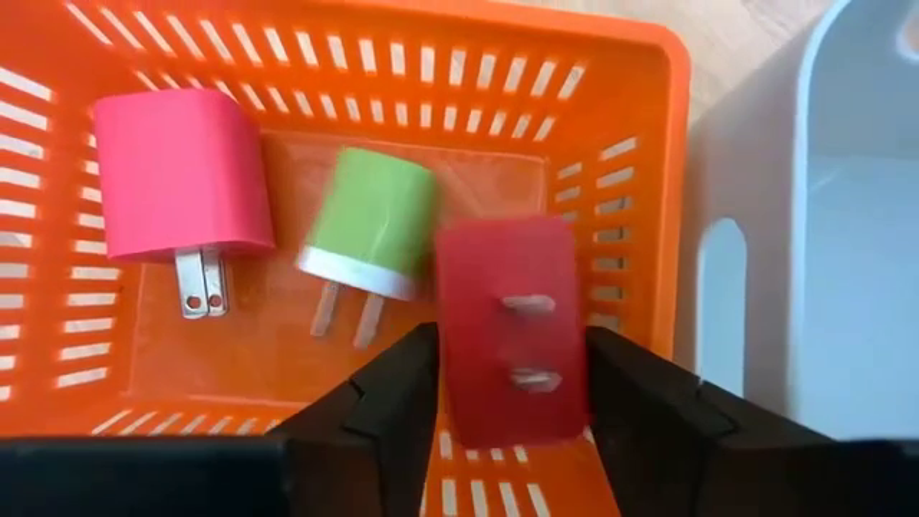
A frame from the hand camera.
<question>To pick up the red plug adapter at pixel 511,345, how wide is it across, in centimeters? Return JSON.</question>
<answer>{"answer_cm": 2.8}</answer>
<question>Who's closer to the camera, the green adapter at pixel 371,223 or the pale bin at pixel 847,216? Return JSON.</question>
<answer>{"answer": "green adapter"}</answer>
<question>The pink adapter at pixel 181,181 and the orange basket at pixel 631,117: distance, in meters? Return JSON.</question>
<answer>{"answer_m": 0.106}</answer>
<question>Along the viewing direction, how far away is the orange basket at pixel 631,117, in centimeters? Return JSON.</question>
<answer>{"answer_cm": 10.8}</answer>
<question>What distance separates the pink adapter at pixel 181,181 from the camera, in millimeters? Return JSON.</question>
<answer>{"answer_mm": 107}</answer>
